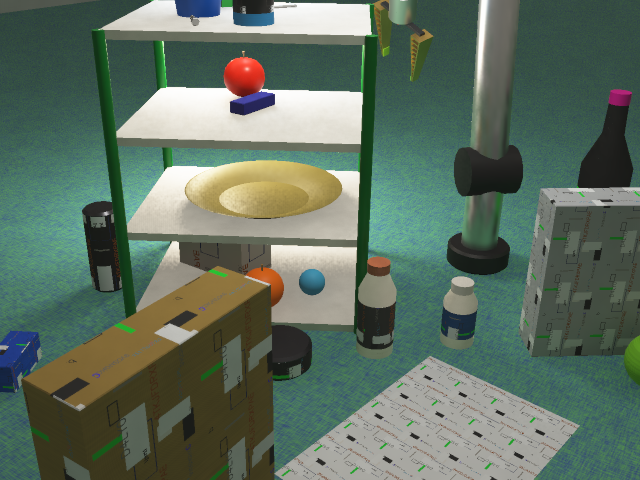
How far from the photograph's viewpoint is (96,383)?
0.478m

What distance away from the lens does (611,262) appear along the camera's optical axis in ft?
3.021

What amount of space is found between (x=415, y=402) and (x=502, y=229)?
1.829ft

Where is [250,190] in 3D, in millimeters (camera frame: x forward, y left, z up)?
(1112, 106, 76)

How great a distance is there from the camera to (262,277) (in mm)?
1033

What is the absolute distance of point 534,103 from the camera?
2170 millimetres

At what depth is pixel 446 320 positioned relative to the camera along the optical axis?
98.5 centimetres

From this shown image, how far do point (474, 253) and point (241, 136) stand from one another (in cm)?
45.7

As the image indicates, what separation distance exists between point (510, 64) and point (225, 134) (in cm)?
44.8

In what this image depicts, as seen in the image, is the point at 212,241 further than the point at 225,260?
No

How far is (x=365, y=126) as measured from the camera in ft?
2.925

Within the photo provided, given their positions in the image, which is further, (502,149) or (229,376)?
(502,149)

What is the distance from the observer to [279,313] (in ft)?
3.445

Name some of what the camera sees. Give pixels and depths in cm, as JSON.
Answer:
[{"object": "box", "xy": [18, 358], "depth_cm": 89.8}, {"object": "plate", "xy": [263, 189], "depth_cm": 111.6}]

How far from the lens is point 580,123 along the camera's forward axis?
198.5 cm

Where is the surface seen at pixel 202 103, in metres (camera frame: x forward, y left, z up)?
(1.074, 0.174, 0.202)

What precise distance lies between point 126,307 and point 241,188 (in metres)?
0.250

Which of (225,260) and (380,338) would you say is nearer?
(380,338)
